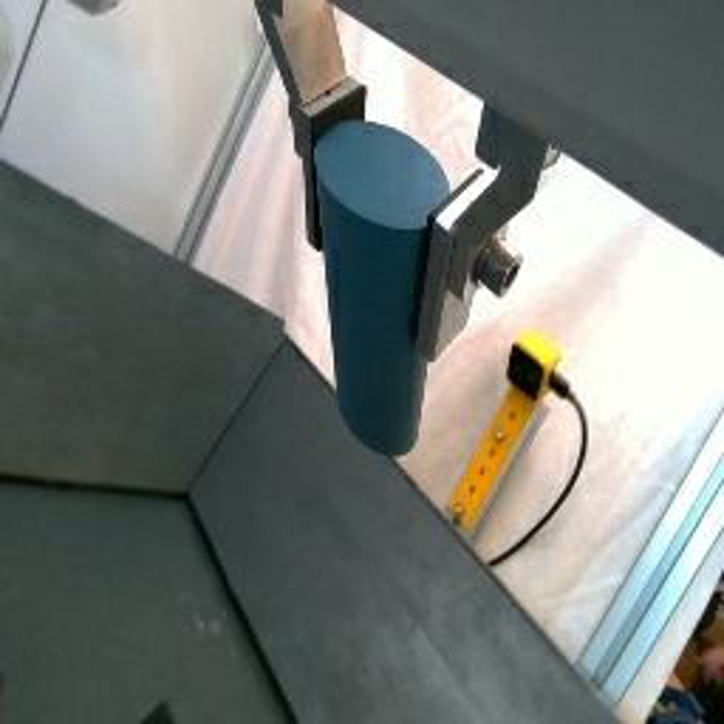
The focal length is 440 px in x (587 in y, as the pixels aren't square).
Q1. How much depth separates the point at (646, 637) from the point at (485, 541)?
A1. About 6 inches.

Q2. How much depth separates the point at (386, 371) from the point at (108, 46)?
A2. About 27 inches.

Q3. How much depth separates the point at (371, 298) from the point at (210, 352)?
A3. About 16 inches.

